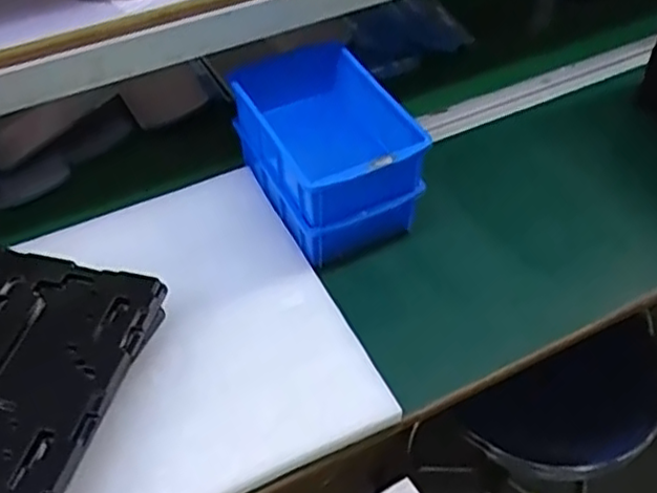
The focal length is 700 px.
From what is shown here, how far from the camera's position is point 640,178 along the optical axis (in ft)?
2.450

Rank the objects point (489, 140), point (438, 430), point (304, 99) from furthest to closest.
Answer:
point (438, 430), point (489, 140), point (304, 99)

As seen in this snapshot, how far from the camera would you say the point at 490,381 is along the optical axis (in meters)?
0.621

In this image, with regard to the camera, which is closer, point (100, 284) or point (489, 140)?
point (100, 284)

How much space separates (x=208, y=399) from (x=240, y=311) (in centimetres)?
9.0

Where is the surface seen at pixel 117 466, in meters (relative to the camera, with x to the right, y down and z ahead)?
(-0.166, 0.173, 0.551)

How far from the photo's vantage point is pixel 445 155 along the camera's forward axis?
0.807 m

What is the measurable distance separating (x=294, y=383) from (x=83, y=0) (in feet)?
1.234

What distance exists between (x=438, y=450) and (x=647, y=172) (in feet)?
2.062

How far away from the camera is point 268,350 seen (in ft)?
2.042

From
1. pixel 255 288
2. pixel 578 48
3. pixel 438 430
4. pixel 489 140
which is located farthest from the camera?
pixel 438 430

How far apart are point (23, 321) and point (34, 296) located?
26 millimetres

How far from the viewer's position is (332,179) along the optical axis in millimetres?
605

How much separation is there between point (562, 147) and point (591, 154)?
3.3 centimetres

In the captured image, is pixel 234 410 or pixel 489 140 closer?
pixel 234 410

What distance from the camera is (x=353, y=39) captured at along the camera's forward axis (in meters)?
0.860

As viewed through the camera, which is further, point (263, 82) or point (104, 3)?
point (263, 82)

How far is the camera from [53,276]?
0.610 m

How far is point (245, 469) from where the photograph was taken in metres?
0.546

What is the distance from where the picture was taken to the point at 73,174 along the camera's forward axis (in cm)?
79.9

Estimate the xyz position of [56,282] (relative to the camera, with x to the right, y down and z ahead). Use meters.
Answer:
(-0.235, 0.031, 0.604)

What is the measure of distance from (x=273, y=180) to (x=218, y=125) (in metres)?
0.154

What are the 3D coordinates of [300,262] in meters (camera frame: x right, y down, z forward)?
(-0.027, 0.016, 0.678)
